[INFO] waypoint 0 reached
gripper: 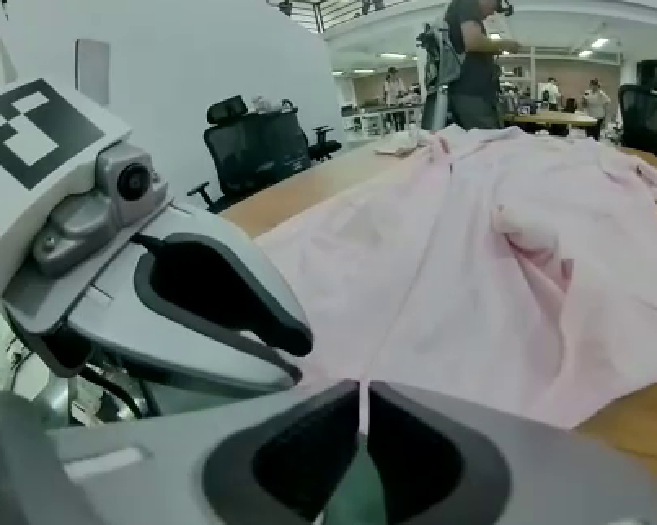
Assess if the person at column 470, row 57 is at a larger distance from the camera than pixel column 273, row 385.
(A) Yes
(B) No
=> (A) Yes
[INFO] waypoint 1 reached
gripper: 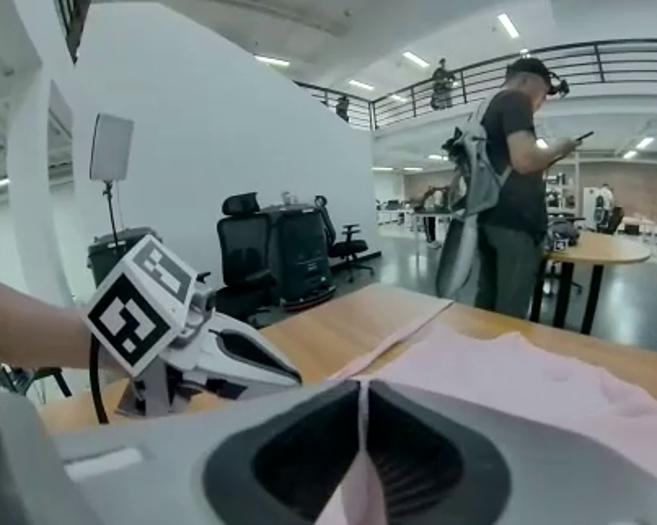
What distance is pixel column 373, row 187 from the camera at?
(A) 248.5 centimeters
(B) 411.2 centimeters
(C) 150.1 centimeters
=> (B) 411.2 centimeters
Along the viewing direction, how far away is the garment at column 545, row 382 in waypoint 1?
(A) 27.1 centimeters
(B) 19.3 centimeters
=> (A) 27.1 centimeters
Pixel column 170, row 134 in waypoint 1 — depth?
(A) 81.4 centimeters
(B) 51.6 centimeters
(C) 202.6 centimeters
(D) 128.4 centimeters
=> (C) 202.6 centimeters
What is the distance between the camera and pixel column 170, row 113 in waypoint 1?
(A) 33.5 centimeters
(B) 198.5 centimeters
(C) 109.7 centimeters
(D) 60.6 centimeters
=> (B) 198.5 centimeters
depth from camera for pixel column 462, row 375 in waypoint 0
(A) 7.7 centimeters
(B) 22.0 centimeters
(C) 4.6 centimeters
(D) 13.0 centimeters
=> (D) 13.0 centimeters
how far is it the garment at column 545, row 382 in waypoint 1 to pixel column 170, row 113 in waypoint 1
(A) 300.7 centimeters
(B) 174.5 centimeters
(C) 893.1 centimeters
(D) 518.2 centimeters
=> (A) 300.7 centimeters
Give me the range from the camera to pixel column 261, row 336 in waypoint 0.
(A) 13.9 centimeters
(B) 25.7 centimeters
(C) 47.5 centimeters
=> (A) 13.9 centimeters
